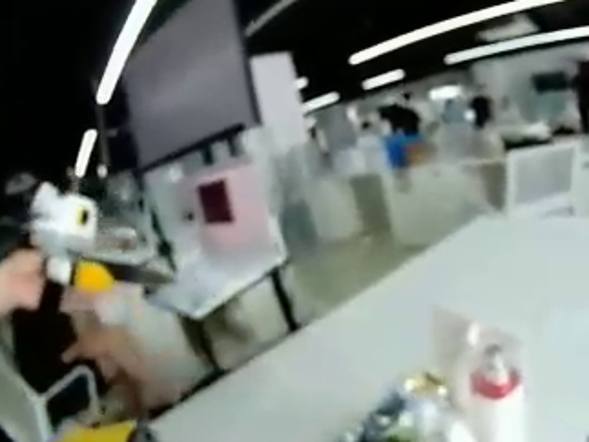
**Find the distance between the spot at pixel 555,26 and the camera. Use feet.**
12.2 feet

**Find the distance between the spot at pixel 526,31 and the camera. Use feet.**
13.2 feet

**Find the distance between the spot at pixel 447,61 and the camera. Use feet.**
16.3 feet

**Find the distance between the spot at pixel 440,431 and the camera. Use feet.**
0.9 feet

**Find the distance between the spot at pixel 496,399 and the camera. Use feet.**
0.9 feet

